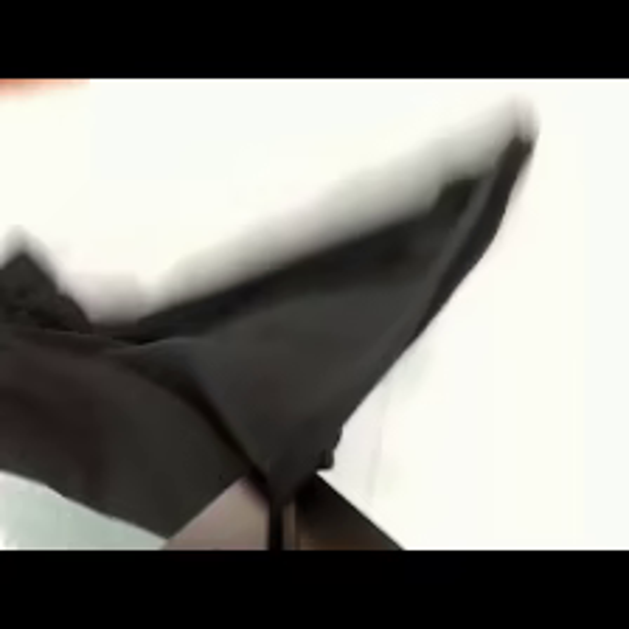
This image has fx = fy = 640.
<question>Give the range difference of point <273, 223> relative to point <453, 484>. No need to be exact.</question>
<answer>about 84 millimetres</answer>
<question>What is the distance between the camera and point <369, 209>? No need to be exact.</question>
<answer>about 522 millimetres</answer>
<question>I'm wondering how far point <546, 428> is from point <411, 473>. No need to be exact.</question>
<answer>about 102 millimetres</answer>
